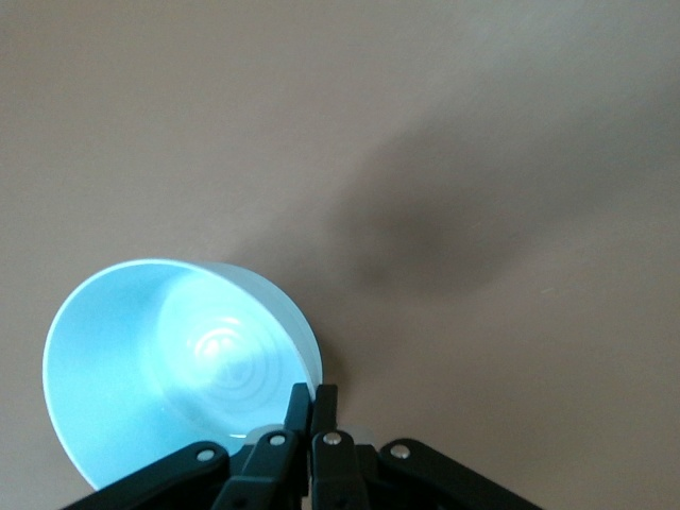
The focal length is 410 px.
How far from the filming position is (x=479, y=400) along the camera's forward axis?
1.002ft

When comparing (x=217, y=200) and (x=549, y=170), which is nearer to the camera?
(x=549, y=170)

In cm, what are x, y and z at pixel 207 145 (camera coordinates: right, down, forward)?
(-9.9, -8.2, 30.0)

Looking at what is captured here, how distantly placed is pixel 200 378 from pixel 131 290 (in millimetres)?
61

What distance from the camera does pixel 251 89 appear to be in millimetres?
284

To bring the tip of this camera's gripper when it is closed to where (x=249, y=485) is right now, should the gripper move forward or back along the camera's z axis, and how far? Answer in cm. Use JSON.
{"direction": "back", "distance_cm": 7.3}

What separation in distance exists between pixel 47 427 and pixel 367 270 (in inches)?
13.46

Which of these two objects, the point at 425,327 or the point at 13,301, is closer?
the point at 425,327

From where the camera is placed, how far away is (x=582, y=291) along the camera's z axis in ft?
0.888

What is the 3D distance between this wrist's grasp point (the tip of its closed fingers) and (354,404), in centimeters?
17.6

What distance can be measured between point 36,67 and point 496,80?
1.072 feet

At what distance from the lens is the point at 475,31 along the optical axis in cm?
24.5

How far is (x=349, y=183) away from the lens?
0.287 metres

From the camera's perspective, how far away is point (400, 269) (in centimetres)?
29.4

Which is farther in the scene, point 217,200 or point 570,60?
point 217,200

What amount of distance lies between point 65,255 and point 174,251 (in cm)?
10.0

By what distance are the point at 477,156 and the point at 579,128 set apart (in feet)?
0.199

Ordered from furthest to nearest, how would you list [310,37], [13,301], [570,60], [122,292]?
[13,301]
[310,37]
[570,60]
[122,292]

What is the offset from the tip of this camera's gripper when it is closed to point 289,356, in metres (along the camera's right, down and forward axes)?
(-0.016, -0.009, 0.045)

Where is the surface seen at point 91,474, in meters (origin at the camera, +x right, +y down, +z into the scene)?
(-0.104, 0.090, 0.168)

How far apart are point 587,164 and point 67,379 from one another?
30.0 cm

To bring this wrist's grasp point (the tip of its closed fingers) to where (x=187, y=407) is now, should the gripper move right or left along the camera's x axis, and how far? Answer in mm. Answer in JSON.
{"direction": "left", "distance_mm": 71}

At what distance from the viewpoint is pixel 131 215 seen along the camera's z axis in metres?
0.320

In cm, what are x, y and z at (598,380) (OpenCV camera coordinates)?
(17.8, 8.6, 28.3)

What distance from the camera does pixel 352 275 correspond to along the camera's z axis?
30.3cm

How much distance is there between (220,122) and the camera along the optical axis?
0.966 ft

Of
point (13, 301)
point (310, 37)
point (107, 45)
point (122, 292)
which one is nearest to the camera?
point (122, 292)
